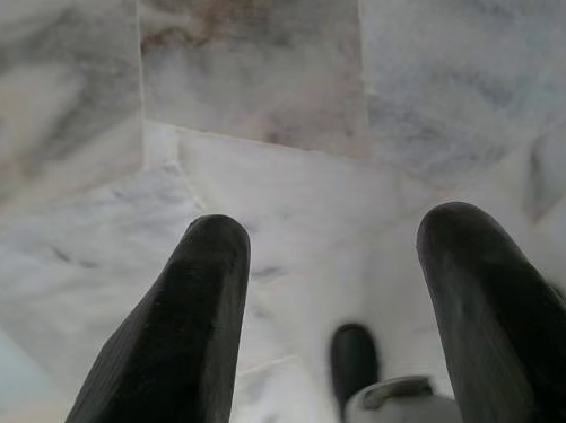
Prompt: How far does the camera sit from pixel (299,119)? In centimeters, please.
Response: 63.8 centimeters

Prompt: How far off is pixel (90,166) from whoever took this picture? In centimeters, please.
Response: 66.1 centimeters

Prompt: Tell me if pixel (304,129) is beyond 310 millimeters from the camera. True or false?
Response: True

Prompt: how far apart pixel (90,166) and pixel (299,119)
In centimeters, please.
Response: 30.2 centimeters

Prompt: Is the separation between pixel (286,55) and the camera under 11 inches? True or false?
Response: False

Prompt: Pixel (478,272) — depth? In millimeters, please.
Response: 76 millimeters

